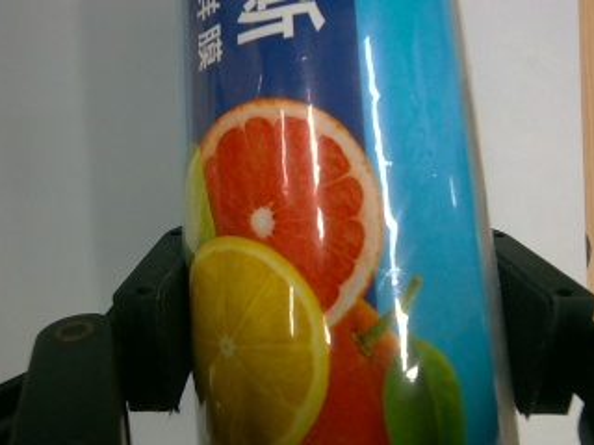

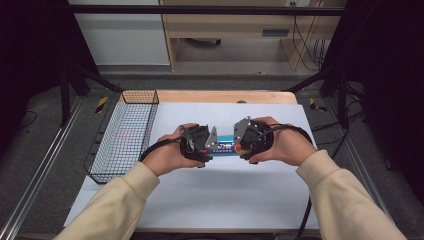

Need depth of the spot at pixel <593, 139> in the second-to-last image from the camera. The depth is 36.2 cm.
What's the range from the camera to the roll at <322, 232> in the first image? Maybe 6.4 cm.
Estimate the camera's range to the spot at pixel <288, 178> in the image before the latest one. Maybe 6.5 cm.
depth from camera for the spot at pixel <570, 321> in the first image Around 6.9 cm.
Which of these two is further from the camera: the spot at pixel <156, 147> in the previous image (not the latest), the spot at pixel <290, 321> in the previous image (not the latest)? It's the spot at pixel <156, 147> in the previous image (not the latest).
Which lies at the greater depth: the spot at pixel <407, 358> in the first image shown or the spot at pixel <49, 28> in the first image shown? The spot at pixel <49, 28> in the first image shown is the farther one.
